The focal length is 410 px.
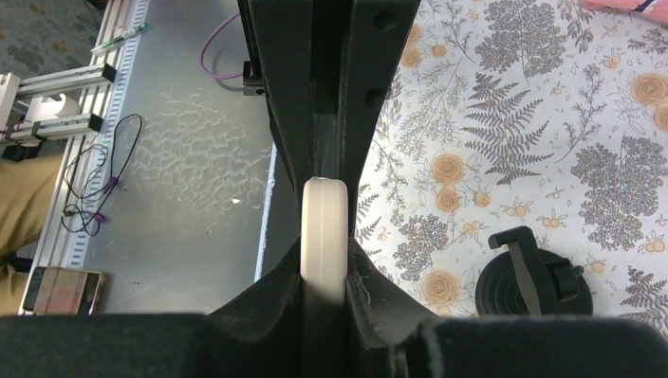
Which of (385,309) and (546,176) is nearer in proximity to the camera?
(385,309)

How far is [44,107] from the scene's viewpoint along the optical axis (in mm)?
831

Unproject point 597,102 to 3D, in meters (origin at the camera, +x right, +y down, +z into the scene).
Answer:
(0.305, -0.100, 0.477)

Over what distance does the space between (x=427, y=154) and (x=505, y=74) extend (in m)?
0.142

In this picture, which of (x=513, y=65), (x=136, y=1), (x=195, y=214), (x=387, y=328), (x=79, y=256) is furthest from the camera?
(x=136, y=1)

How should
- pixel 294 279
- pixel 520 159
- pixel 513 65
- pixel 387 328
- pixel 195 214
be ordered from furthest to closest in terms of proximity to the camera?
pixel 195 214
pixel 513 65
pixel 520 159
pixel 294 279
pixel 387 328

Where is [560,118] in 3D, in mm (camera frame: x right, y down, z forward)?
(267, -83, 486)

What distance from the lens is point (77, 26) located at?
211.0cm

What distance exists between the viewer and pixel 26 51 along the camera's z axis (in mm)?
1849

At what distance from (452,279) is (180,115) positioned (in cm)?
51.3

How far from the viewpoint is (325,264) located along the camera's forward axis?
4.15 inches

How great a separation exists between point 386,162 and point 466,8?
0.247m

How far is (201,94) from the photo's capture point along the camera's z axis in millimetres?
697

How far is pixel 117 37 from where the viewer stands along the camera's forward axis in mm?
824

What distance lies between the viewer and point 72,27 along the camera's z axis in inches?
81.80

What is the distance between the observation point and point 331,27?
164mm

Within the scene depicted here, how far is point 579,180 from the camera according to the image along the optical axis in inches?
18.06

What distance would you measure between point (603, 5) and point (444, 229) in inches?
12.89

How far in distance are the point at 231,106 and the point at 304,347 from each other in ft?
2.002

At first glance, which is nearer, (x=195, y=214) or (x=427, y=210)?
(x=427, y=210)

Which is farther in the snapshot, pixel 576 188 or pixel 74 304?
pixel 74 304

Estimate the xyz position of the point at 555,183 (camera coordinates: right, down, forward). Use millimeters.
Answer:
(251, -6, 466)

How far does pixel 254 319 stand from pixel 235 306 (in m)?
0.011
